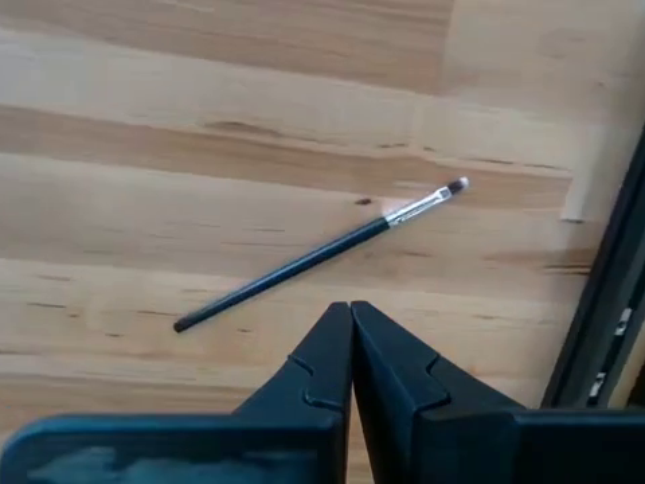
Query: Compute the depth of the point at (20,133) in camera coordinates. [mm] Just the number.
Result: 159
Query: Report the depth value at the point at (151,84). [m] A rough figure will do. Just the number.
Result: 0.16
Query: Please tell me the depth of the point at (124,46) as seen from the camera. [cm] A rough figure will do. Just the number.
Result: 15
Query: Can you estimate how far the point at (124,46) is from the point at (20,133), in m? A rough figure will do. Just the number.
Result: 0.05
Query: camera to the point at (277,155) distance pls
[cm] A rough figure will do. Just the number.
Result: 18
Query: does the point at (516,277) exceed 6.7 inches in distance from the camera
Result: yes
